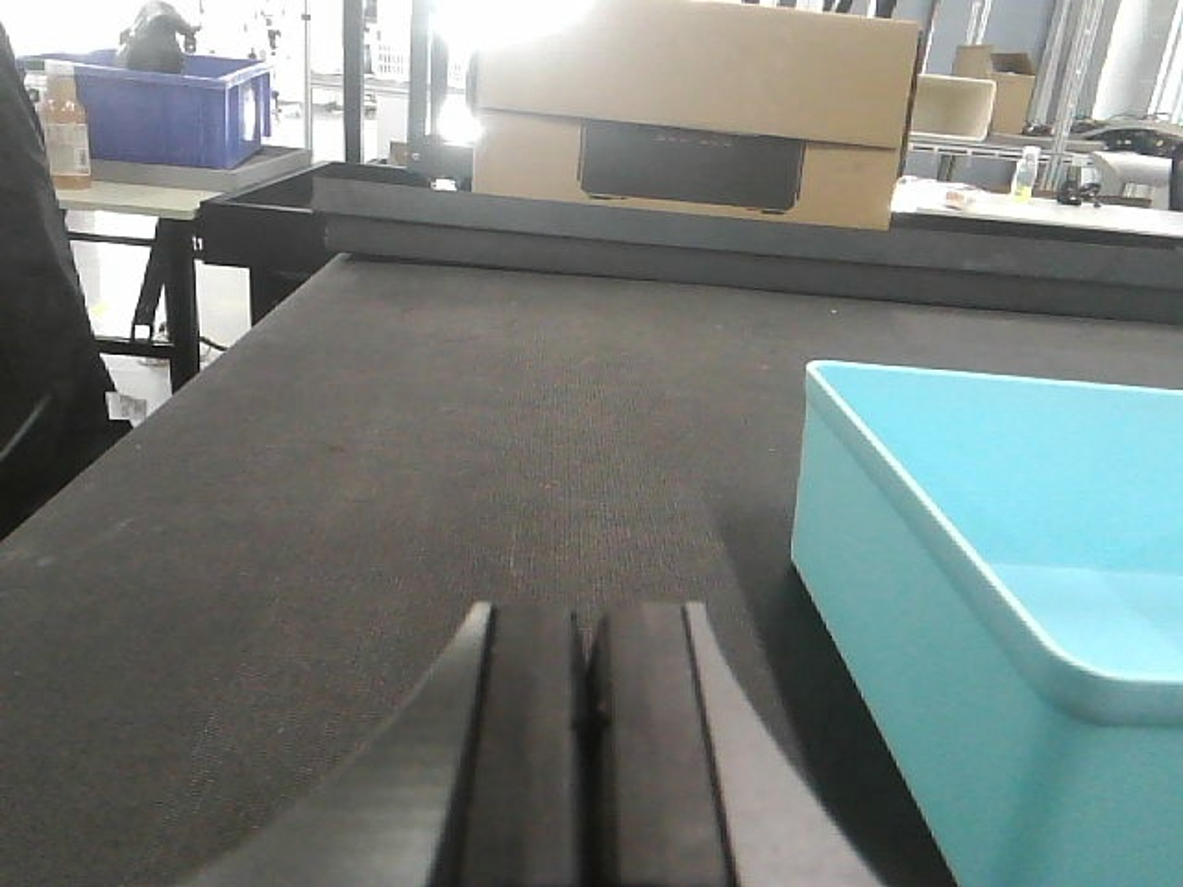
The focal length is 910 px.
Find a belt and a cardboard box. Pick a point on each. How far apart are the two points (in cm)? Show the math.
Belt: at (372, 481), depth ≈ 51.9 cm
Cardboard box: at (694, 111), depth ≈ 96.9 cm
Offset across the image ≈ 42.9 cm
Depth offset = 96.9 - 51.9 = 45.0 cm
Total distance = √(offset across the image² + depth offset²) = √(42.9² + 45.0²) = 62.2 cm
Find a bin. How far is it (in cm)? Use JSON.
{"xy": [999, 612], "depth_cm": 24.6}
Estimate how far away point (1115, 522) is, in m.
0.464
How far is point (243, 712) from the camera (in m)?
0.332
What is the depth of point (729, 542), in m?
0.480
